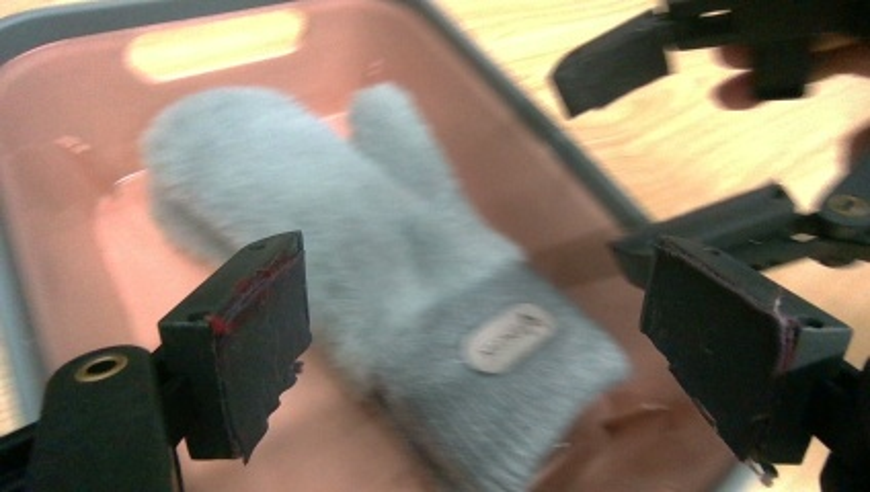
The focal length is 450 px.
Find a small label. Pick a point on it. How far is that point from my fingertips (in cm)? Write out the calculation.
Where the fingertips would meet: at (473, 275), depth ≈ 11.4 cm
Small label: at (511, 335), depth ≈ 15.6 cm
Forward = object depth − fingertip depth = 15.6 − 11.4 = 4.2 cm
Right of the fingertips ≈ 1.7 cm
Down from the fingertips ≈ 2.4 cm
Straight-line distance = √(forward² + right² + down²) = √(4.2² + 1.7² + 2.4²) = 5.1 cm
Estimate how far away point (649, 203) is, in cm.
30.6
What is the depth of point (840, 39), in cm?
13.5
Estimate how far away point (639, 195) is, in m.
0.308
